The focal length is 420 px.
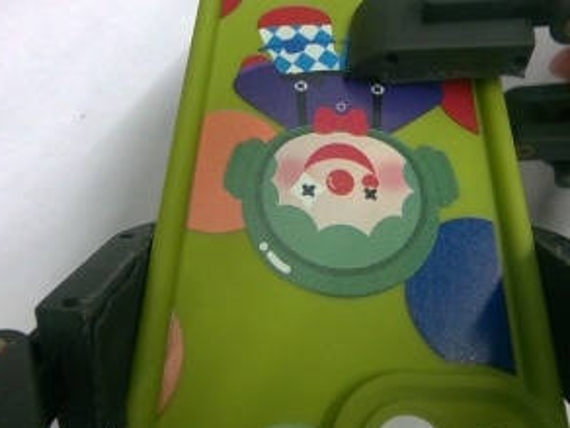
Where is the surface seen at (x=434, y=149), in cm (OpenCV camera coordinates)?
(3.0, -1.3, 8.3)

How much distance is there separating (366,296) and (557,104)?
0.083m

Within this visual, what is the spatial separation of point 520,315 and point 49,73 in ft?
0.600

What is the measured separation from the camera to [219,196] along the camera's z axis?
0.257 feet

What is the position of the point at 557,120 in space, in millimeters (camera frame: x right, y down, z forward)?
(75, -26, 114)

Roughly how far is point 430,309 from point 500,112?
0.148 ft

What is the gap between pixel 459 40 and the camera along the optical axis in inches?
3.09

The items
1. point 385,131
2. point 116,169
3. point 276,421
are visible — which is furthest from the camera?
point 116,169

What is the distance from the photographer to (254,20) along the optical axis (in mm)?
94

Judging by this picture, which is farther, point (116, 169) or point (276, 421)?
point (116, 169)

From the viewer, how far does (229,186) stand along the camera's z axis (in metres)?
0.079

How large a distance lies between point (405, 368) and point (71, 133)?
0.150 meters

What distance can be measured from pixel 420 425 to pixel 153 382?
0.106 m

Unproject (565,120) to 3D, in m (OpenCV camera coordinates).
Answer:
(0.076, -0.026, 0.113)

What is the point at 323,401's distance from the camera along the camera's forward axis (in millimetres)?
65

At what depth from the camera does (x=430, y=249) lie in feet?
0.246

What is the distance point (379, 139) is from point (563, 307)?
1.72 inches

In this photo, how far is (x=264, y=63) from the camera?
90 millimetres

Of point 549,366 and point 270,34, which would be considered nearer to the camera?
point 549,366

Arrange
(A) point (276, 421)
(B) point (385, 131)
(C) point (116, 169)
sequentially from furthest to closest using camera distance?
(C) point (116, 169)
(B) point (385, 131)
(A) point (276, 421)

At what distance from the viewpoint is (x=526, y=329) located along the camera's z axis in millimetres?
70

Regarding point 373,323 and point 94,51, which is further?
point 94,51

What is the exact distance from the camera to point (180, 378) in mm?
67
